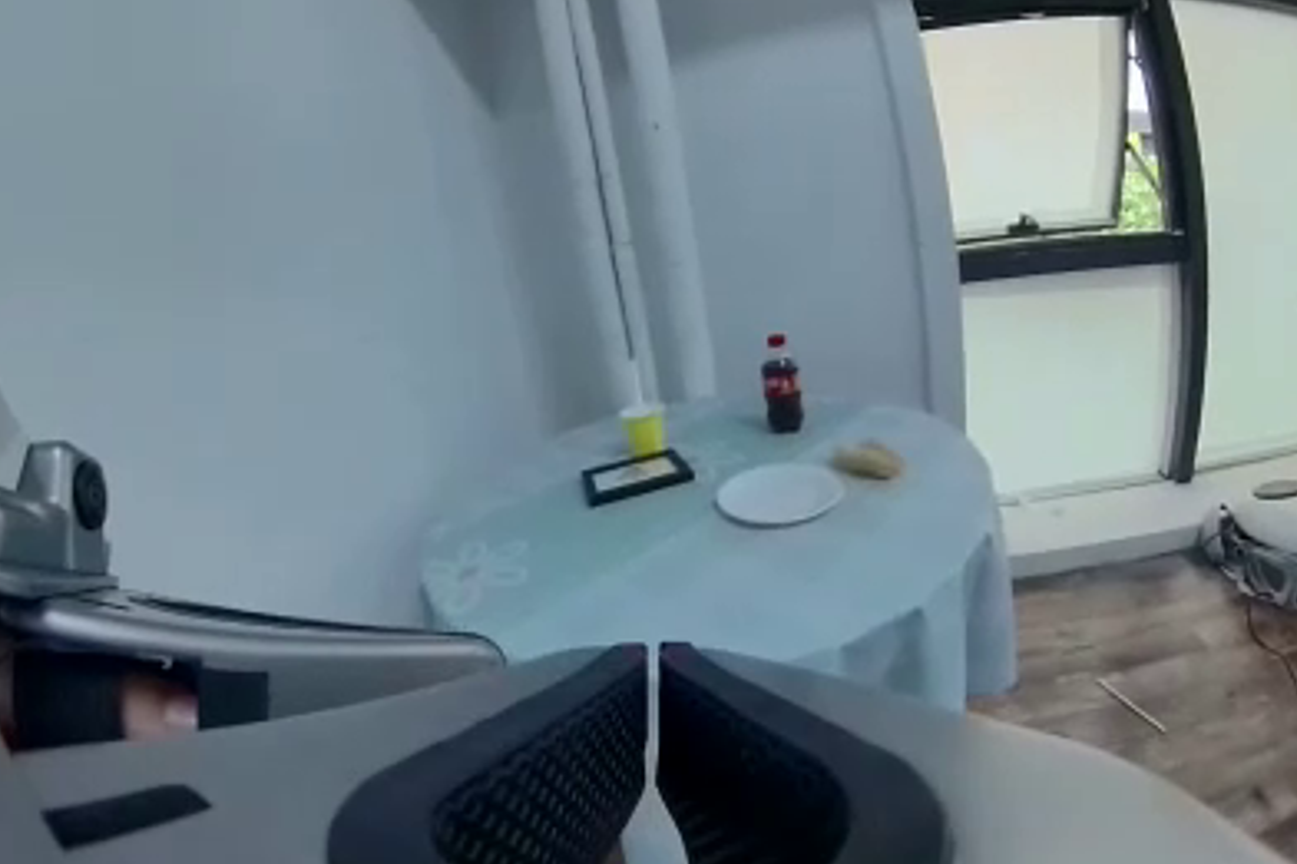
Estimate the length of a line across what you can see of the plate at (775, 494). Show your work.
Real span ≈ 15.1 cm
Opposite edges: (716, 494), (842, 494)
Apparent span = 842 − 716 = 126 px
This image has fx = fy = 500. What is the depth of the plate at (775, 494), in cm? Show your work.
Distance = focal length × real span / apparent span = 500 × 15.1 / 126 = 59.9 cm
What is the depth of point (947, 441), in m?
0.639
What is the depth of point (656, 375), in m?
1.156
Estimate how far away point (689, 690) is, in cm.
8.6
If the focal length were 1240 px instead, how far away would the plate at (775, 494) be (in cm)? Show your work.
Distance = focal length × real span / apparent span = 1240 × 15.1 / 126 = 148.6 cm
